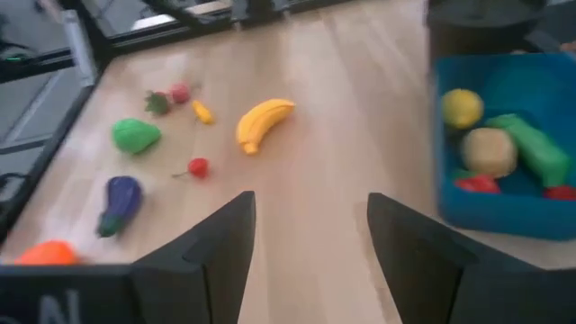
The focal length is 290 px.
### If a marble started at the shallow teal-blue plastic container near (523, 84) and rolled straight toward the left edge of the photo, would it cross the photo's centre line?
yes

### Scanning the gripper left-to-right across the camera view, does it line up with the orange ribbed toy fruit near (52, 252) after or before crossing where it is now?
before

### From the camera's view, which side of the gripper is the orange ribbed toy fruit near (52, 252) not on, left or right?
right

